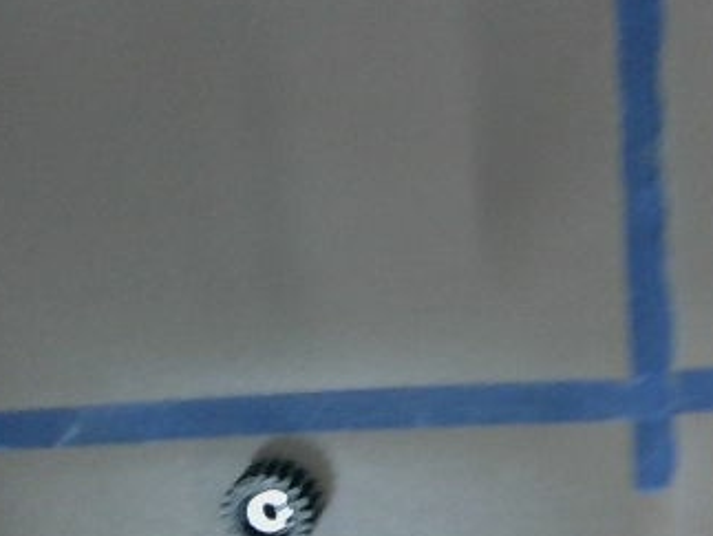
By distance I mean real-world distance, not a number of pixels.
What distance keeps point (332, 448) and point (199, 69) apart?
3.67 inches

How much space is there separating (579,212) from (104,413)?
124mm

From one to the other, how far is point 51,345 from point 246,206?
6.1 centimetres

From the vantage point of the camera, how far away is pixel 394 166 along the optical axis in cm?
22.9

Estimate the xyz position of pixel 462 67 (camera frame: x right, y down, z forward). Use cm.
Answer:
(2.3, -4.4, 22.2)

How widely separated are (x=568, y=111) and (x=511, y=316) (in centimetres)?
4.7

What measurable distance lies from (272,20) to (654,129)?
0.087 metres

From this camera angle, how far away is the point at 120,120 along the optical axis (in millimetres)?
240

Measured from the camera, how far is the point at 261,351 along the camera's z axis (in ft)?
0.798

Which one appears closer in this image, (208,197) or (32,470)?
(208,197)

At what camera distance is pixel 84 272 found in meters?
0.249

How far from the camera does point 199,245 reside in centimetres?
24.2

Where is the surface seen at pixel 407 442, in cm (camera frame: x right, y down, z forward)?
(1.2, 4.1, 24.0)

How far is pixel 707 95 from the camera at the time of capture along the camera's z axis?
21.3 cm

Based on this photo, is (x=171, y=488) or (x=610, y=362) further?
(x=171, y=488)

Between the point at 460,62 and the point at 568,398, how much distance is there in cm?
7.9

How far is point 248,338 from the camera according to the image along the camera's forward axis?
0.243 meters

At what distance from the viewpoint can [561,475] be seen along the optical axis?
0.767 ft

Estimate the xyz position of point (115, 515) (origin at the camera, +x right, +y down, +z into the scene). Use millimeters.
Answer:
(-60, 62, 258)

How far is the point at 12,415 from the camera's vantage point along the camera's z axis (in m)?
0.259

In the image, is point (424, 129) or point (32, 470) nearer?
point (424, 129)
